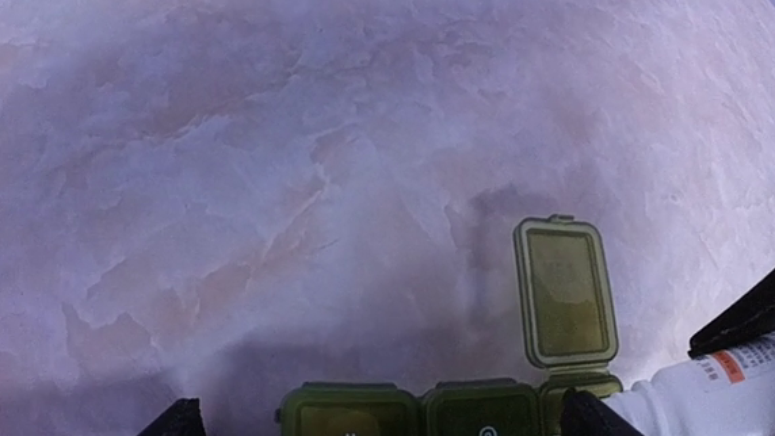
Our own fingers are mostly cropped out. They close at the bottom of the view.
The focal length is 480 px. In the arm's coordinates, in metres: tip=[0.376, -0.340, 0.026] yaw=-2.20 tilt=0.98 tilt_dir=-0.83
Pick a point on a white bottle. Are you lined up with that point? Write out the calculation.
White bottle: at (726, 413)
Going straight down, the gripper lands at: (383, 424)
Offset right in the picture ≈ 0.062 m
Offset up in the picture ≈ -0.008 m (measured parallel to the ground, though from here the point appears above the landing spot)
Picture right, in the arm's axes = (cos(yaw), sin(yaw)) = (cos(-2.20), sin(-2.20)) = (-0.589, -0.808)
Picture up, in the arm's axes = (-sin(yaw), cos(yaw)) = (0.808, -0.589)
Move = offset right · picture right + offset up · picture up = 0.062 · (-0.589, -0.808) + (-0.008) · (0.808, -0.589) = (-0.043, -0.045) m
New position = tip + move = (0.376, -0.340) + (-0.043, -0.045) = (0.333, -0.385) m
Distance to move = √((-0.043)² + (-0.045)²) = 0.062 m
Lined up (within 0.02 m)? 0.062 ≥ 0.02, so no
